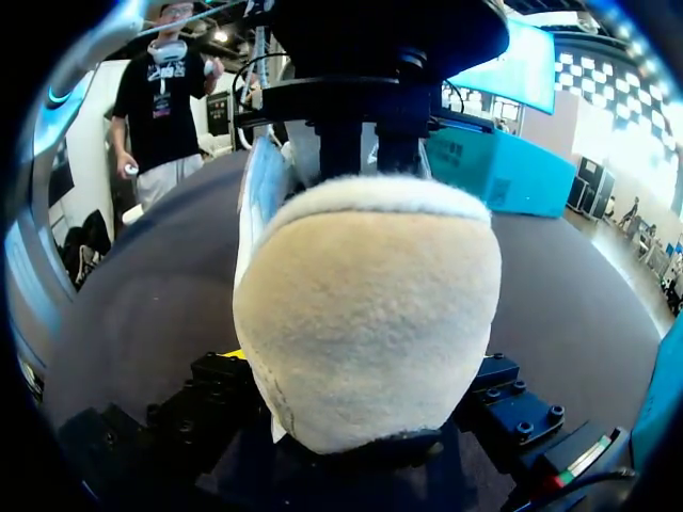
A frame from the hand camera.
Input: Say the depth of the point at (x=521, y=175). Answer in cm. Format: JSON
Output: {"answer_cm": 29.0}
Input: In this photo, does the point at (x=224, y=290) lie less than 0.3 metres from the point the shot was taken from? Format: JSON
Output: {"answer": true}
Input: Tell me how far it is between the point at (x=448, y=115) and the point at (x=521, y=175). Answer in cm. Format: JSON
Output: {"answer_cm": 31.3}
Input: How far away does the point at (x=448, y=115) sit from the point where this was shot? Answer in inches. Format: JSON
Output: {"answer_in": 3.7}
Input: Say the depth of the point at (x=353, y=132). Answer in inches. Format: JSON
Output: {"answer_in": 3.7}
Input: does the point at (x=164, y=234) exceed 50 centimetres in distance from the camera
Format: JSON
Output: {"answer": false}
